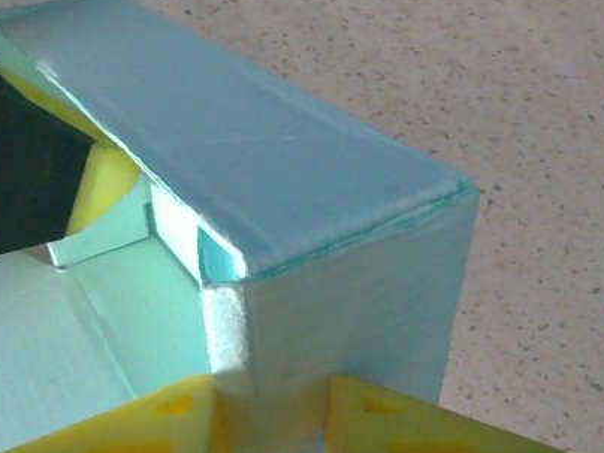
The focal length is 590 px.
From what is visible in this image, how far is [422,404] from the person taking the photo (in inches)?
3.20

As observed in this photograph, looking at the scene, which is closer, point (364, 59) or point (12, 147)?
point (12, 147)

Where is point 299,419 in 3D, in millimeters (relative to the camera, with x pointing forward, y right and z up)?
(91, 0, -29)

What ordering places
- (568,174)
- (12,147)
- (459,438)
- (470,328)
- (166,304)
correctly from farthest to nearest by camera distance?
1. (568,174)
2. (470,328)
3. (166,304)
4. (12,147)
5. (459,438)

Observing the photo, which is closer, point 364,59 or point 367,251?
point 367,251

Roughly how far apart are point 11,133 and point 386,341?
0.13m

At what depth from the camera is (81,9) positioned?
161mm

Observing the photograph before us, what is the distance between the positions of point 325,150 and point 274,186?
0.01m

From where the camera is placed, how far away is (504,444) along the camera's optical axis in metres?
0.07

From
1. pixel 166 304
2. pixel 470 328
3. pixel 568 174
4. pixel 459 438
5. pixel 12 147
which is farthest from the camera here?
pixel 568 174

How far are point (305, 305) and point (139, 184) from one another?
0.16 metres

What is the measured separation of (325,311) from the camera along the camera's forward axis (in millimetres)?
83

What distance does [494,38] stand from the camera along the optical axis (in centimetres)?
31.9

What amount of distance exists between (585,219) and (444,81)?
0.337ft

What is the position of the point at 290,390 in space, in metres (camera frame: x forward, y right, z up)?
(0.086, -0.002, -0.024)

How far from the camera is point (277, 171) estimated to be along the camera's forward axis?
9.1 centimetres

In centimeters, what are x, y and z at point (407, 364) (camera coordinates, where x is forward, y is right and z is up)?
(10.2, 1.8, -2.3)

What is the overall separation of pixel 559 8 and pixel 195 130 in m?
0.30

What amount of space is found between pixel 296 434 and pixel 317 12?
25.6 centimetres

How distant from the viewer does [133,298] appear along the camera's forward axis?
223mm

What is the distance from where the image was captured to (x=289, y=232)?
3.09 inches

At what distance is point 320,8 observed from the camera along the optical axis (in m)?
0.30

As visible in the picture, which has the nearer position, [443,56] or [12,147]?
[12,147]
